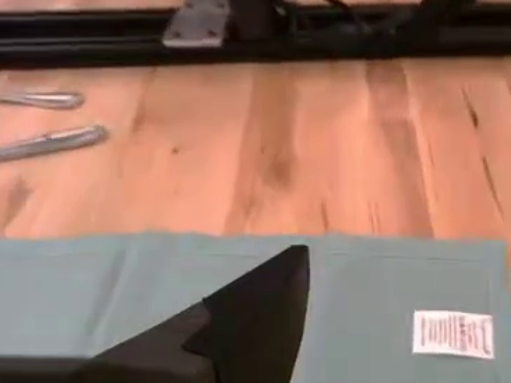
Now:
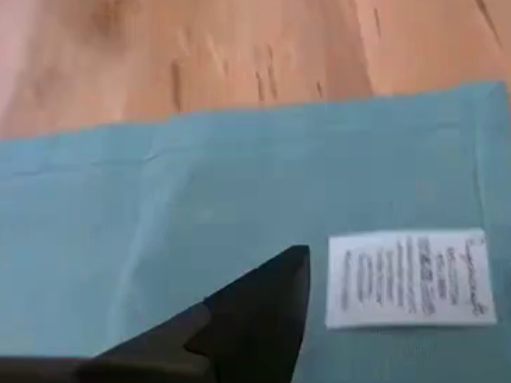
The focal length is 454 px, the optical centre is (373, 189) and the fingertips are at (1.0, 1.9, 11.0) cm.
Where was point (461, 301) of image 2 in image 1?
[478, 347]
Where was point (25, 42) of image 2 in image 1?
[233, 177]
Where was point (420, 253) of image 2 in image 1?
[460, 322]
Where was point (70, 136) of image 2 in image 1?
[265, 237]
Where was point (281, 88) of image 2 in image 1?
[383, 227]
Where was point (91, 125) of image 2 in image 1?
[276, 232]
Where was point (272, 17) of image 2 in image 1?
[377, 183]
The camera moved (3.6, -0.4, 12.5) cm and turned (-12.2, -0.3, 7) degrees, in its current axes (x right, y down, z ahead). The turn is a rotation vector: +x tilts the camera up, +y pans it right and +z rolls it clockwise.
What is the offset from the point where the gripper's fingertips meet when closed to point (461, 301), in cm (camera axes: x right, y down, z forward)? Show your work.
Match in image 1: (478, 347)
Lens distortion: small
Without the rotation = (478, 347) rotated by (12.2, 0.3, -7) degrees = (488, 232)
Disparity in y = 232 - 301 = -69 px
Pixels from centre = 232 - 189 = 43 px
Depth = (focal length * move down - pixels from centre * move ahead) / disparity = (454 * (-0.4) - 43 * 12.5) / (-69) = (-181.6 - 537.5) / (-69) = -719.1 / (-69) = 10.4 cm
Right of the camera = (x - centre x) * depth / focal length = (461 - 373) * 10.4 / 454 = 2.0 cm
Down from the camera = (y - centre y) * depth / focal length = (301 - 189) * 10.4 / 454 = 2.6 cm
Offset = (right, down, depth) - fingertips = (2.0, 2.6, 10.4) - (1.0, 1.9, 11.0) = (1.0, 0.7, -0.6) cm
Is that point where the fingertips would close? yes
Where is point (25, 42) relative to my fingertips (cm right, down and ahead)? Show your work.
Match in image 1: (233, 177)
Lens distortion: small
Without the rotation = (233, 177) rotated by (12.2, 0.3, -7) degrees = (226, 96)
Disparity in x = 226 - 25 = 201 px
Pixels from centre = 226 - 373 = -147 px
Depth = (focal length * move right - pixels from centre * move ahead) / disparity = (454 * 3.6 - (-147) * 12.5) / 201 = (1634.4 - (-1837.5)) / 201 = 3471.9 / 201 = 17.3 cm
Right of the camera ≈ -13.5 cm
Down from the camera ≈ -5.7 cm
Offset = (right, down, depth) - fingertips = (-13.5, -5.7, 17.3) - (1.0, 1.9, 11.0) = (-14.5, -7.6, 6.3) cm
Is that point where the fingertips would close? no
